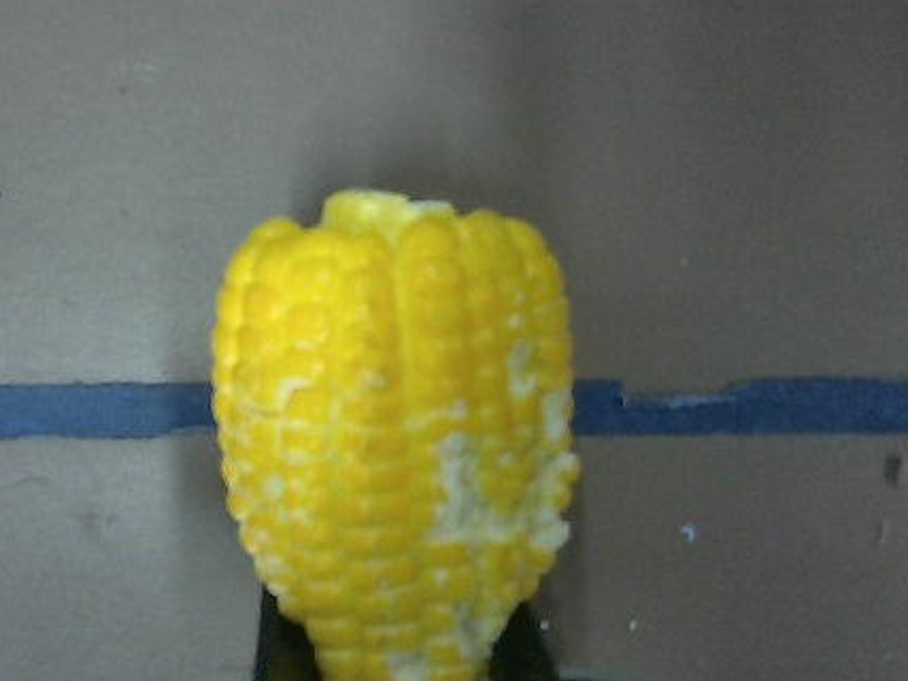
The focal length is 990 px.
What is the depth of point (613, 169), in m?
0.172
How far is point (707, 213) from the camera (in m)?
0.171
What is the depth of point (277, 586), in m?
0.129
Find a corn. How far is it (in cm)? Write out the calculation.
Position in the image: (396, 399)
Endpoints: (229, 495), (575, 477)
Size in the image = √((575 − 229)² + (495 − 477)²) = 346 px
Actual size ≈ 4.6 cm
Depth = focal length × actual size ÷ size in the image = 990 × 4.6 ÷ 346 = 13.2 cm
